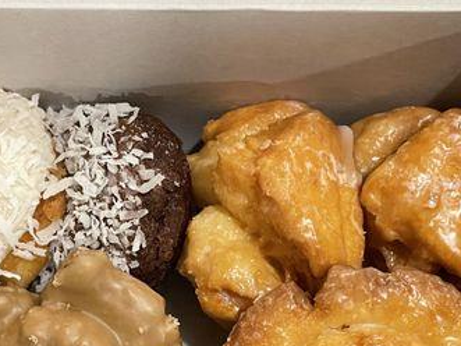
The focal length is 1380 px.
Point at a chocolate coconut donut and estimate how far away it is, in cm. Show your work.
Position in the image: (120, 189)
Edges: (98, 105), (146, 282)
Apparent span = √((146 - 98)² + (282 - 105)²) = 183 px
Actual span ≈ 6.9 cm
Depth = focal length · actual span / apparent span = 1380 · 6.9 / 183 = 52.0 cm
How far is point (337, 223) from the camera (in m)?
0.501
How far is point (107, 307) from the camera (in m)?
0.488
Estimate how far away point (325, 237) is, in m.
0.496
